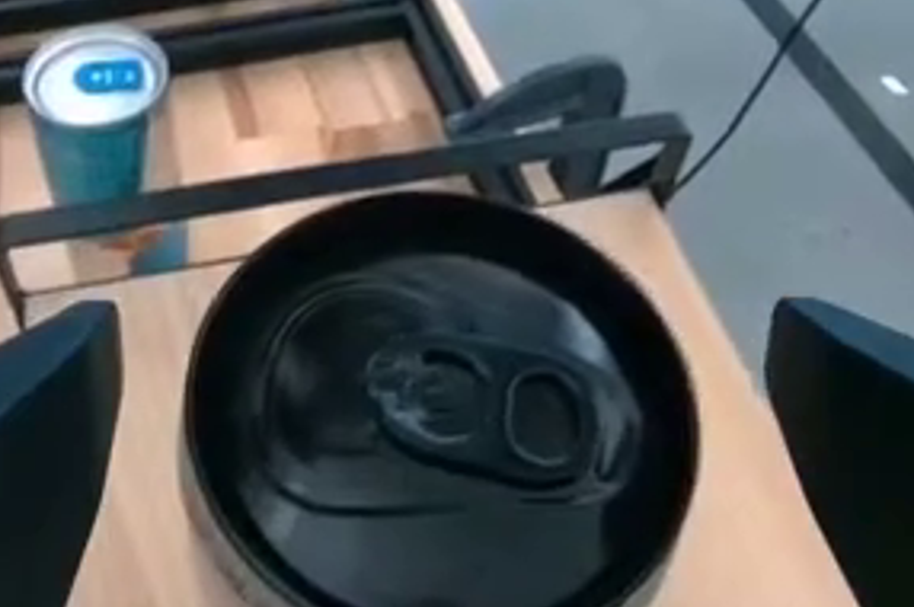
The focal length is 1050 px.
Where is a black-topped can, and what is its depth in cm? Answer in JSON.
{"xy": [442, 429], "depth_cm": 11.3}
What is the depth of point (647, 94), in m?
1.768
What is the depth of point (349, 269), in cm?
12.7
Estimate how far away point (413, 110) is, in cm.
56.4
